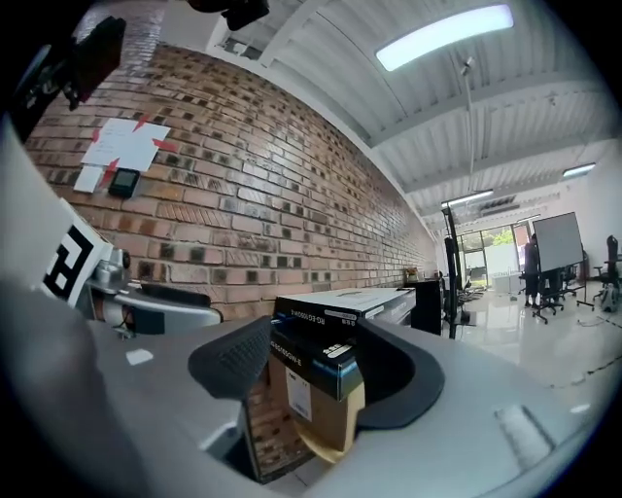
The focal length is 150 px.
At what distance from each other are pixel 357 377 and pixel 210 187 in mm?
665

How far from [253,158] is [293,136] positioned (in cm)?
34.3

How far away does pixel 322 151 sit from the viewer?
885 mm

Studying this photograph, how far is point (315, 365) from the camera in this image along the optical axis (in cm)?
23.4

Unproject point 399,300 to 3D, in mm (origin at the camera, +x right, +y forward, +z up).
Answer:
(272, 402, -165)

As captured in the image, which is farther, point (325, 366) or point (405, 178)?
point (405, 178)

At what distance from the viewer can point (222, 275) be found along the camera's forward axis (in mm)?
417

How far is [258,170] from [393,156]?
2.256m

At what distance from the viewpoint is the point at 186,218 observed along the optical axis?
0.366 meters

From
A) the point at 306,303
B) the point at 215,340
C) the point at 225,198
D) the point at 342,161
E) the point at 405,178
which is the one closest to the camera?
the point at 215,340

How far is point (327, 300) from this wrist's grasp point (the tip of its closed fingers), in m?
0.321

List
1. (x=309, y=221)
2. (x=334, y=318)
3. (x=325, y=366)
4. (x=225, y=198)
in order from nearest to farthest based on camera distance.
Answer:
1. (x=325, y=366)
2. (x=334, y=318)
3. (x=225, y=198)
4. (x=309, y=221)

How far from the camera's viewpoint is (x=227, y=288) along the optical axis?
16.61 inches

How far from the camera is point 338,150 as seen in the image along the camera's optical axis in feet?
3.407

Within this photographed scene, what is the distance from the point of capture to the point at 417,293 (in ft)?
4.455

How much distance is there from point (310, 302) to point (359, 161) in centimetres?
137.8

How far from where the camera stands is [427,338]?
6.1 centimetres

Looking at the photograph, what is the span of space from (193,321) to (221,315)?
26 millimetres

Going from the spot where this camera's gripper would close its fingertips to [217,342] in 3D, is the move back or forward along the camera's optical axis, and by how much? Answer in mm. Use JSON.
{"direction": "back", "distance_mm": 44}

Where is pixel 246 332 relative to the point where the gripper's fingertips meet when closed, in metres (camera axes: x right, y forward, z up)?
(-0.036, -0.023, -0.003)

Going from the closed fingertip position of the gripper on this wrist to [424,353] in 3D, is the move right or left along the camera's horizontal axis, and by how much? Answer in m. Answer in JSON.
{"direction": "right", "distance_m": 0.060}

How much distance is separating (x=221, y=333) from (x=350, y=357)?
24.1 centimetres

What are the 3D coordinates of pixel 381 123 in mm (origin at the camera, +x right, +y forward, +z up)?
(838, 1366, 1508)

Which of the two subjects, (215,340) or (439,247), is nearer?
(215,340)

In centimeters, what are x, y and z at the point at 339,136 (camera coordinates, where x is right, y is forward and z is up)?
(24.1, 111.0, 98.1)

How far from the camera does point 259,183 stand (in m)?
0.556
